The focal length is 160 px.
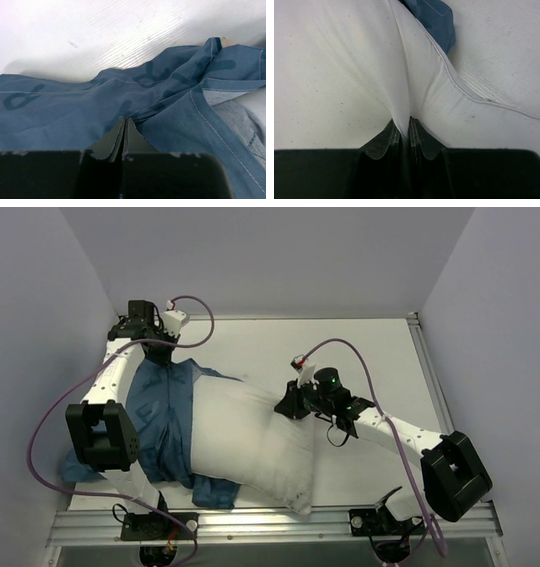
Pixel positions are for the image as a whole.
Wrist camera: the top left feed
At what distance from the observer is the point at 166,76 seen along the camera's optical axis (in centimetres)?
24.0

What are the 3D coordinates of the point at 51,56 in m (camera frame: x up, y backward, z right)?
(0.081, -0.295, -0.148)

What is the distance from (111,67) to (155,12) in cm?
11.2

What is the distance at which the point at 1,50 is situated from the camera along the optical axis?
30.5 cm

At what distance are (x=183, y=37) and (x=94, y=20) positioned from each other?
0.487ft

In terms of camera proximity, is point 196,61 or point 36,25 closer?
point 196,61

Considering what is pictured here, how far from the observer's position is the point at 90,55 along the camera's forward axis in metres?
0.29

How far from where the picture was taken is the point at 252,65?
0.18m

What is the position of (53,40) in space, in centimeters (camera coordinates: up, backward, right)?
(10.8, -28.7, -14.1)

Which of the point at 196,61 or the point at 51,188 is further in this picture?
the point at 196,61

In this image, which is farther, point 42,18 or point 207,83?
point 42,18

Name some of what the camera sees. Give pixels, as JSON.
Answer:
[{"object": "pillowcase", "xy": [83, 108]}]

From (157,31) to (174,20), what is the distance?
30 mm

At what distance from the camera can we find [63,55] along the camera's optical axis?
0.29 metres

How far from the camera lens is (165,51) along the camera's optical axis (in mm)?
251

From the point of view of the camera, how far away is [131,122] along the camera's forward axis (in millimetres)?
128

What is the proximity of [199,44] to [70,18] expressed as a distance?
0.22m

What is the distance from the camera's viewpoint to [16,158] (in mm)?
33
